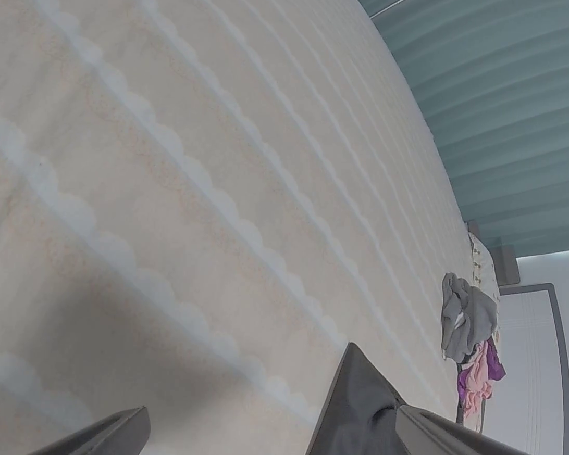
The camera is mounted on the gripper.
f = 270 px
Please tell me the depth of the spot at (225, 79) as seen from the camera. I need it in m.
Its depth is about 0.225 m.
Please tell me the depth of the spot at (520, 341) as seen from the camera. I need it in m.
Its depth is about 1.047 m.
Please tell me the depth of the spot at (232, 446) as seen from the camera. I need it in m.
Its depth is about 0.134 m.
Please tell me the depth of the spot at (204, 140) as seen from the camera. I need it in m.
Its depth is about 0.191 m.
Please tell me the depth of the spot at (349, 82) as seen from the camera. I need it in m.
Its depth is about 0.456 m.
